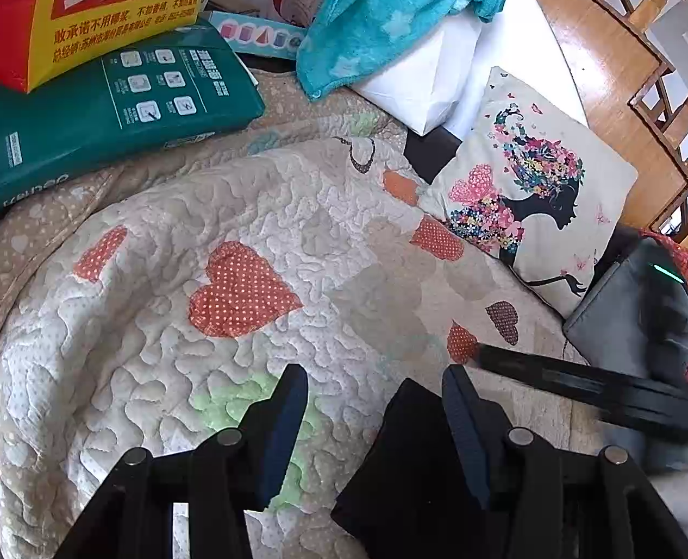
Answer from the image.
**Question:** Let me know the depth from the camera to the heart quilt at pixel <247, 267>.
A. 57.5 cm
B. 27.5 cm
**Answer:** B.

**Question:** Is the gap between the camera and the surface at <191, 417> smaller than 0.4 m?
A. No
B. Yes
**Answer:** B.

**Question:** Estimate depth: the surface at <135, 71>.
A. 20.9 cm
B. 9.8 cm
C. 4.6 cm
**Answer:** A.

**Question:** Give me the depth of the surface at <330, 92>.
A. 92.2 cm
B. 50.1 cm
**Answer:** B.

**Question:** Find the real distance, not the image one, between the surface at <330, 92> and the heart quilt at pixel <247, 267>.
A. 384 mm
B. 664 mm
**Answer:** A.

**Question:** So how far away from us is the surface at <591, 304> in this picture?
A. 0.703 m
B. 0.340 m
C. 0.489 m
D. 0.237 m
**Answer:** C.

